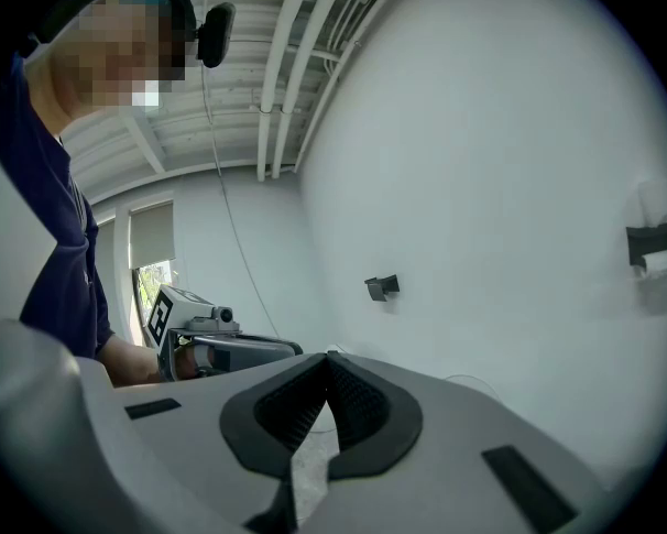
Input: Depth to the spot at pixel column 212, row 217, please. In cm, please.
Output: 152.2
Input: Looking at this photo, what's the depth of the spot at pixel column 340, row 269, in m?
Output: 1.448
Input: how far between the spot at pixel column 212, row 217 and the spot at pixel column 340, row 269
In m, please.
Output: 1.477
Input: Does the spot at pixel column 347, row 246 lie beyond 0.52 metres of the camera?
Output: Yes
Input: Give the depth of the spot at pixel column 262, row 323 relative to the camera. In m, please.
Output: 1.587
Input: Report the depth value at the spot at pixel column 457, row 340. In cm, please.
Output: 59.6
